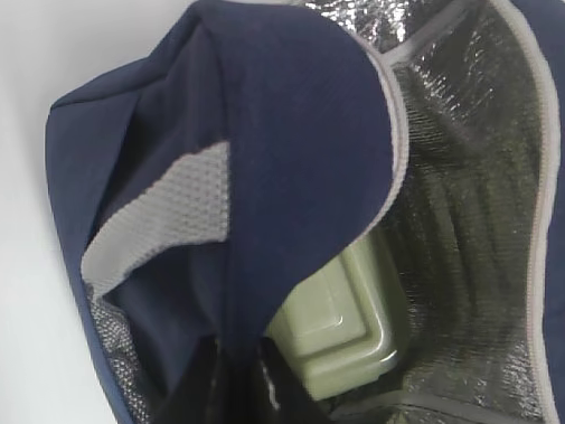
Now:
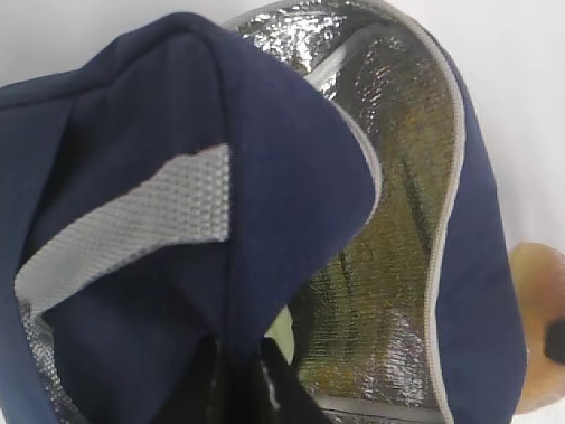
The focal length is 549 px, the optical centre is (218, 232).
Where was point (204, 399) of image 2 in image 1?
on the gripper
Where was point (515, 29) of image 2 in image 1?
out of view
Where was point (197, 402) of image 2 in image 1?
on the gripper
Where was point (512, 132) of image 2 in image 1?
out of view
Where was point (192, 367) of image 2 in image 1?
on the gripper
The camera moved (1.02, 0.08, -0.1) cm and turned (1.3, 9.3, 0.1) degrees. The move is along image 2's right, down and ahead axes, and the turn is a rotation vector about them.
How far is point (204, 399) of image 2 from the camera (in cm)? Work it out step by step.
Same point in image 1: it moves with the camera, so can't triangulate
Depth by eye ≈ 9.7 cm
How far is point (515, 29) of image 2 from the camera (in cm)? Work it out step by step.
Same point in image 1: out of view, so can't triangulate
Depth by eye ≈ 50.2 cm
